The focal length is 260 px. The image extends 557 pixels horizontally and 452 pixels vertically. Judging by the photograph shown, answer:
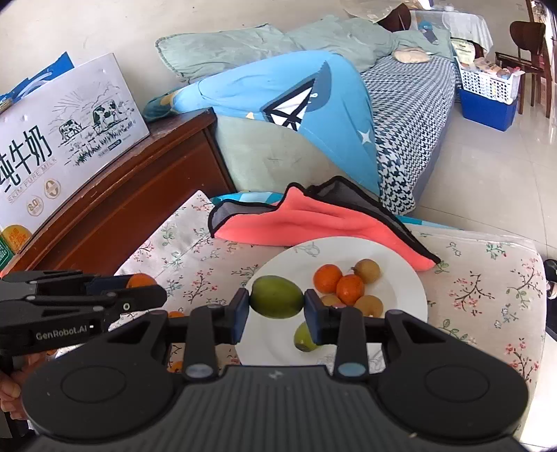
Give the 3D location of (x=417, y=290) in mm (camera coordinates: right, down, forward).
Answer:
(146, 57, 232)

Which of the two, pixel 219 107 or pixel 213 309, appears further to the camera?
pixel 219 107

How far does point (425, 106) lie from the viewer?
2.080 ft

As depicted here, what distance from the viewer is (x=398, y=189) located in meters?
0.44

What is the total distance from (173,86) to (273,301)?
84.4 cm

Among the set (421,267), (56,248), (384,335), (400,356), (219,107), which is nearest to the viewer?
(400,356)

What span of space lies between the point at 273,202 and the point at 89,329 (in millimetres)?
389

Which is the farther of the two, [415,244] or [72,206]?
[72,206]

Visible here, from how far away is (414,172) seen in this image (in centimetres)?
57.7

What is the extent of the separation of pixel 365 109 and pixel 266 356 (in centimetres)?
32.5

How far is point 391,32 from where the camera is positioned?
4.051 feet

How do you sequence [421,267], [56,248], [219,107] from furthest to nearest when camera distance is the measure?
[219,107] > [56,248] > [421,267]

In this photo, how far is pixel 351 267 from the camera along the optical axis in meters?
0.27

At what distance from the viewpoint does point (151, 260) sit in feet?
1.33

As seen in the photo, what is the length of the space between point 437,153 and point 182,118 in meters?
0.89

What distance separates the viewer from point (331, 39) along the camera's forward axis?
0.93 m

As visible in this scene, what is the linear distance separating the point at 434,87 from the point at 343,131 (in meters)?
0.80

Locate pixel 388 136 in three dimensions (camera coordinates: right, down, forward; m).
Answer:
(0.211, -0.180, 0.424)

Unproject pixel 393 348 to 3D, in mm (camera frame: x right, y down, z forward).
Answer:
(37, 36, 69)

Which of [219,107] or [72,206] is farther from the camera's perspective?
[219,107]

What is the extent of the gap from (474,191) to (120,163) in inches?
42.99

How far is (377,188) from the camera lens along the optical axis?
38.2cm

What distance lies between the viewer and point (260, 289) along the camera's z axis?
139mm
